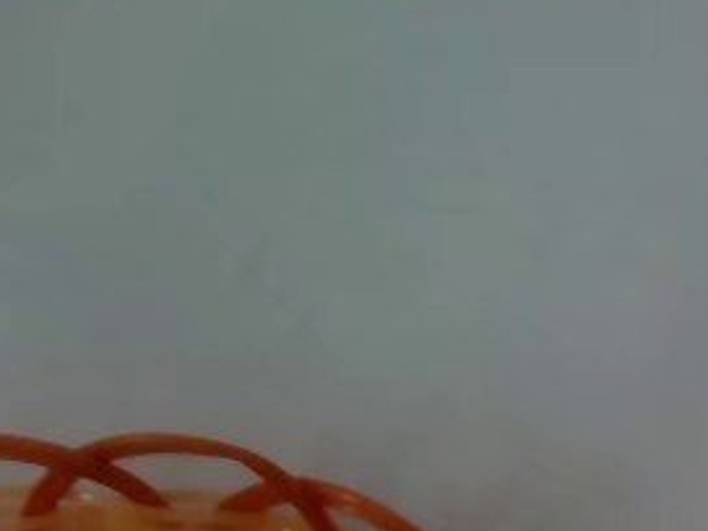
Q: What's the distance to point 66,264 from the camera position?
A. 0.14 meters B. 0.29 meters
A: B. 0.29 meters
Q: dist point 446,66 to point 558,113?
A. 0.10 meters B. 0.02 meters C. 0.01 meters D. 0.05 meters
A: B. 0.02 meters
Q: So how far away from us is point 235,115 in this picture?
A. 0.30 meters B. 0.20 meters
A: A. 0.30 meters
